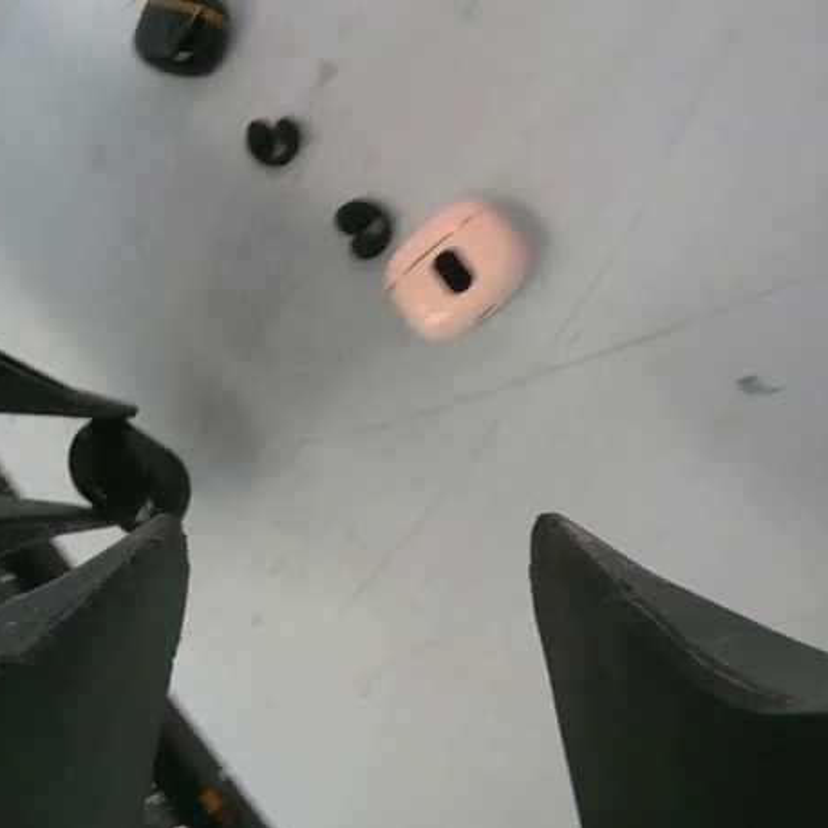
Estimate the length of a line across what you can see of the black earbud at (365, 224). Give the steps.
True size ~ 2.5 cm
Endpoints: (352, 201), (381, 252)
Size in pixels = sqrt((381 - 352)**2 + (252 - 201)**2) = 59 px
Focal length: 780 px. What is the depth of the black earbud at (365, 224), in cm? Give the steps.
Distance = focal length * true size / size in pixels = 780 * 2.5 / 59 = 33.1 cm
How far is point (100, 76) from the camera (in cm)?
44.0
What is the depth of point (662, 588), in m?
0.102
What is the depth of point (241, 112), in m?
0.387
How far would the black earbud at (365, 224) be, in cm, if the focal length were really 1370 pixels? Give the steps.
Distance = focal length * true size / size in pixels = 1370 * 2.5 / 59 = 58.1 cm
